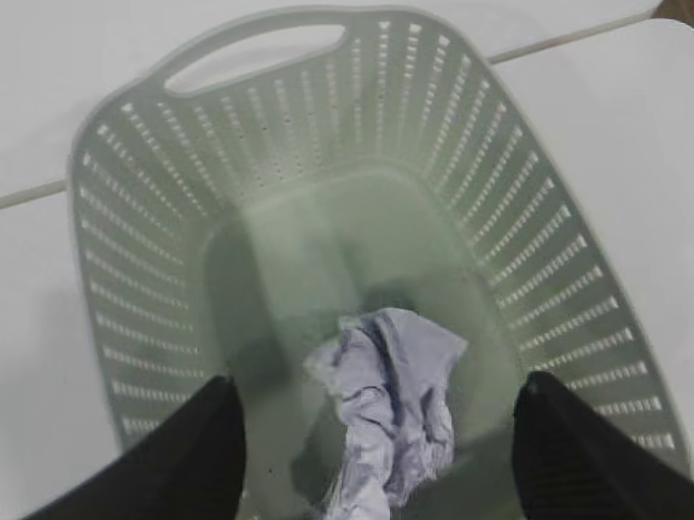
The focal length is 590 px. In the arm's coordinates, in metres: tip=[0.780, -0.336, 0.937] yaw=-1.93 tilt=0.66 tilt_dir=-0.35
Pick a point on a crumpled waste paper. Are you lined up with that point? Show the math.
Crumpled waste paper: at (386, 422)
Spot straight below the gripper: (373, 396)
Offset right in the image: about 0.004 m
Offset up in the image: about -0.009 m
Image right, in the arm's axes = (cos(yaw), sin(yaw)) = (cos(-1.93), sin(-1.93)) = (-0.352, -0.936)
Image up, in the arm's axes = (-sin(yaw), cos(yaw)) = (0.936, -0.352)
Move = offset right * image right + offset up * image up = 0.004 * (-0.352, -0.936) + (-0.009) * (0.936, -0.352) = (-0.010, -0.001) m
New position = tip + move = (0.780, -0.336) + (-0.010, -0.001) = (0.770, -0.337) m
Distance to move = sqrt((-0.010)^2 + (-0.001)^2) = 0.010 m
Lined up (within 0.02 m)? 0.010 < 0.02, so yes
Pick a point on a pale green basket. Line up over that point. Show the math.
Pale green basket: at (116, 181)
Spot straight below the gripper: (373, 396)
Offset right in the image: about -0.093 m
Offset up in the image: about 0.077 m
Image right, in the arm's axes = (cos(yaw), sin(yaw)) = (cos(-1.93), sin(-1.93)) = (-0.352, -0.936)
Image up, in the arm's axes = (-sin(yaw), cos(yaw)) = (0.936, -0.352)
Move = offset right * image right + offset up * image up = -0.093 * (-0.352, -0.936) + 0.077 * (0.936, -0.352) = (0.105, 0.060) m
New position = tip + move = (0.780, -0.336) + (0.105, 0.060) = (0.885, -0.276) m
Distance to move = sqrt(0.105^2 + 0.060^2) = 0.121 m
Lined up before moving (within 0.02 m)? 0.121 >= 0.02, so no
